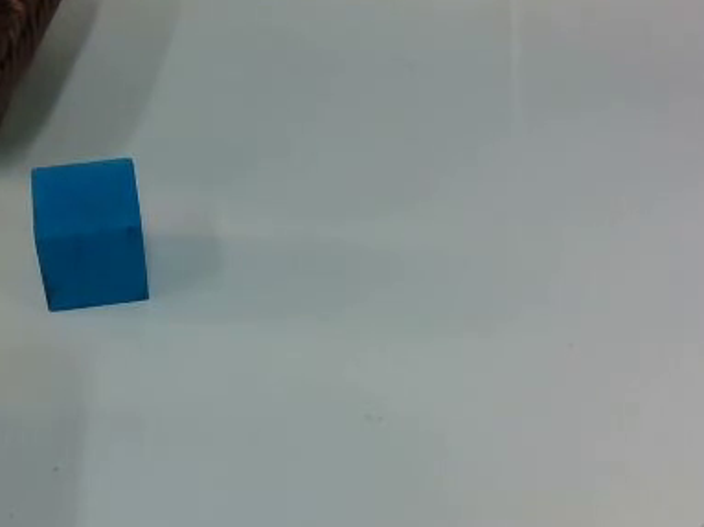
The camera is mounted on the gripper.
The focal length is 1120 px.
The estimated length of the blue cube located at [90, 232] is 2.7 inches.
The physical width of the blue cube located at [90, 232] comes out to 1.9 inches.
